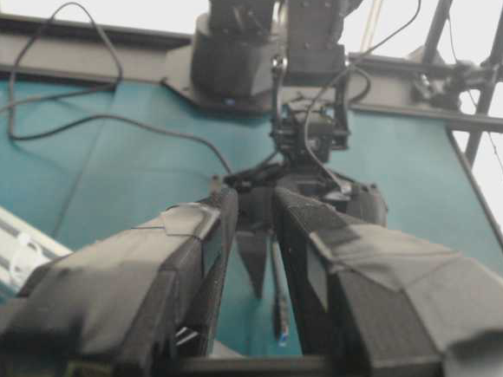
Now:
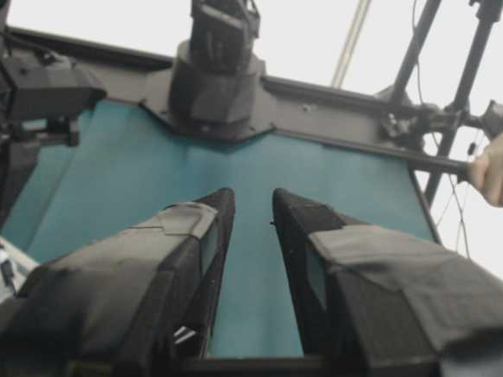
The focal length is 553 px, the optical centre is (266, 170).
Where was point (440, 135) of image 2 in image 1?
[477, 92]
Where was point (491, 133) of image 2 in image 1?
out of view
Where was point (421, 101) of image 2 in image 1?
[456, 59]
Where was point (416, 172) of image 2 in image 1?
[455, 133]
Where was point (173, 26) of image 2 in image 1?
[192, 6]
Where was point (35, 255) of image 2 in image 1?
[63, 240]
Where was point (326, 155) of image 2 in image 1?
[358, 121]
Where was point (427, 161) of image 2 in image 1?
[466, 121]
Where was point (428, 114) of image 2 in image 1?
[463, 72]
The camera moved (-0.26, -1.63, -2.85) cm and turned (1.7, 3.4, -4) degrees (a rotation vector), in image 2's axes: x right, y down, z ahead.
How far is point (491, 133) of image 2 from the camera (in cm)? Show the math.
In image 1: out of view, so can't triangulate
Estimated depth ≈ 92.3 cm
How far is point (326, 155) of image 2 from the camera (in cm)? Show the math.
In image 1: (358, 121)
Lens distortion: small
Corrected for the turn = (358, 121) rotated by (-1.7, -3.4, 4) degrees = (327, 143)
Shift in y = 143 − 155 = -12 px
Pixels from centre = 143 − 170 = -27 px
Depth = (focal length × move down − pixels from centre × move ahead) / shift = (553 × (-1.63) − (-27) × (-2.85)) / (-12) = (-901.39 − 76.95) / (-12) = -978.34 / (-12) = 81.5 cm
